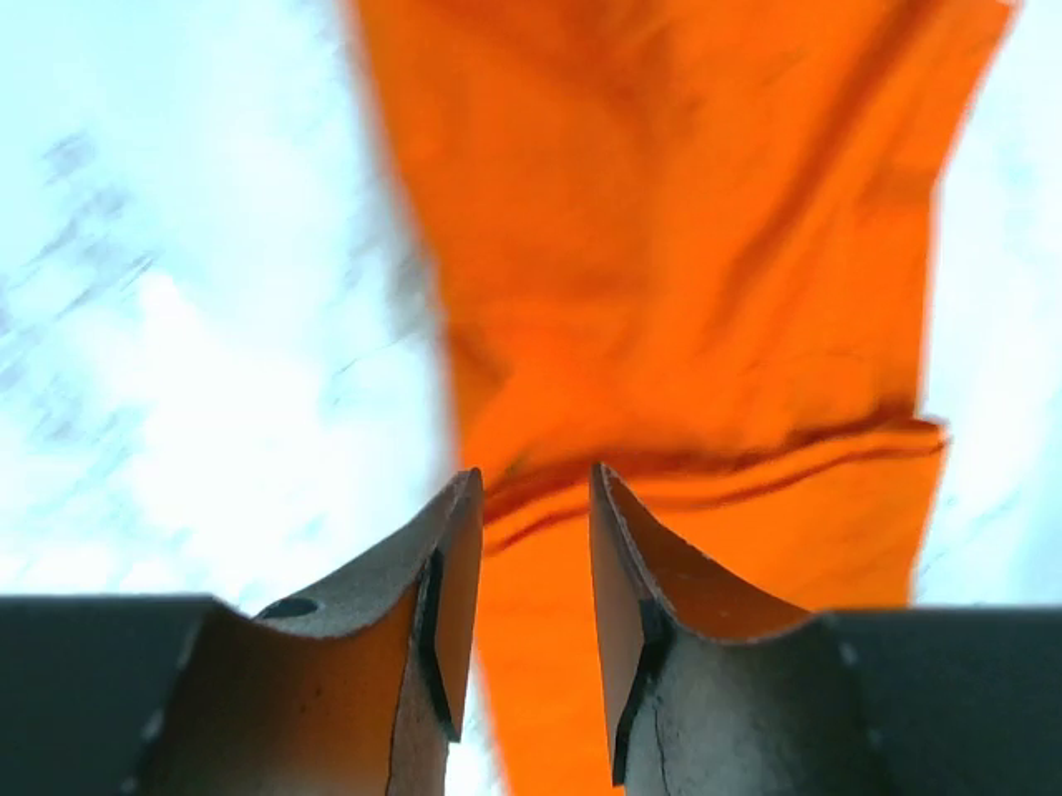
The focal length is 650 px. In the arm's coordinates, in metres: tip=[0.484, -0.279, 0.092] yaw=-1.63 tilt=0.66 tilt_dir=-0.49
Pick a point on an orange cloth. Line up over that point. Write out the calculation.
Orange cloth: pixel (672, 194)
Going straight down, the gripper lands at: (469, 399)
Error right in the image ≈ 0.068 m
Error up in the image ≈ 0.064 m
Image right, in the arm's axes = (cos(yaw), sin(yaw)) = (cos(-1.63), sin(-1.63)) = (-0.059, -0.998)
Image up, in the arm's axes = (-sin(yaw), cos(yaw)) = (0.998, -0.059)
Move = error right · image right + error up · image up = 0.068 · (-0.059, -0.998) + 0.064 · (0.998, -0.059) = (0.060, -0.072) m
Goal = tip + move = (0.484, -0.279) + (0.060, -0.072) = (0.544, -0.351) m
Distance to move = √(0.060² + (-0.072)²) = 0.094 m
Lined up already (within 0.02 m)? 0.094 ≥ 0.02, so no
